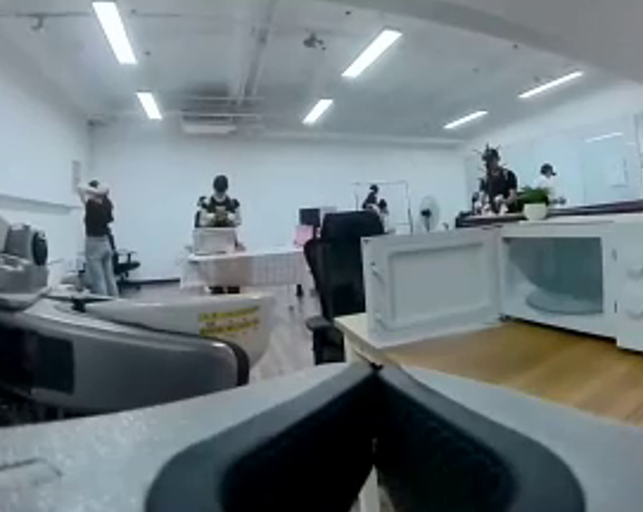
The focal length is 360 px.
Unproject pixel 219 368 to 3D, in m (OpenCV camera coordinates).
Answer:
(-0.039, 0.043, 0.136)

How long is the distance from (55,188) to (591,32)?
6.57 metres

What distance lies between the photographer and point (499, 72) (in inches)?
169.13

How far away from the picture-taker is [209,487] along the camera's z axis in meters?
0.06

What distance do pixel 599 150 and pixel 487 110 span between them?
177.3 cm

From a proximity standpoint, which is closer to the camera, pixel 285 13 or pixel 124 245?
pixel 285 13

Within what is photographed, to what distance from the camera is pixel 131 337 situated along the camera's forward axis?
128 millimetres

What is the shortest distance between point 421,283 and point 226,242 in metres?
3.12

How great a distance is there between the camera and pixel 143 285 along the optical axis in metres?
5.93

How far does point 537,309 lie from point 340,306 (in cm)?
107.0

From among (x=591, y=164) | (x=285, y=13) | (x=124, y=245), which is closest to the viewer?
(x=285, y=13)

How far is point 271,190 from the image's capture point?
217.53 inches

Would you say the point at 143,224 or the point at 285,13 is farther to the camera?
the point at 143,224

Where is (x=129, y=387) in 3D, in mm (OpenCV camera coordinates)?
(-70, 48, 126)

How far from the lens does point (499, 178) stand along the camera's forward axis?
10.576ft

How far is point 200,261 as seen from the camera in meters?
3.38

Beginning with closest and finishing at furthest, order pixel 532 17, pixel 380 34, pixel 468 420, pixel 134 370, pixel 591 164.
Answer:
pixel 468 420, pixel 134 370, pixel 532 17, pixel 380 34, pixel 591 164

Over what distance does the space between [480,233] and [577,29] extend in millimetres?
2202

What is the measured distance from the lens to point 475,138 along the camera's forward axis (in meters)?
4.91

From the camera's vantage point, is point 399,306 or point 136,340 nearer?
point 136,340

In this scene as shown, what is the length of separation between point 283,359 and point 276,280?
1.14 metres

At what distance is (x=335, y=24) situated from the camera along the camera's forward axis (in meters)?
3.53

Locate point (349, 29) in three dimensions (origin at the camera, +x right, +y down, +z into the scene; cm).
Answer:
(25.6, -259.8, 362.0)
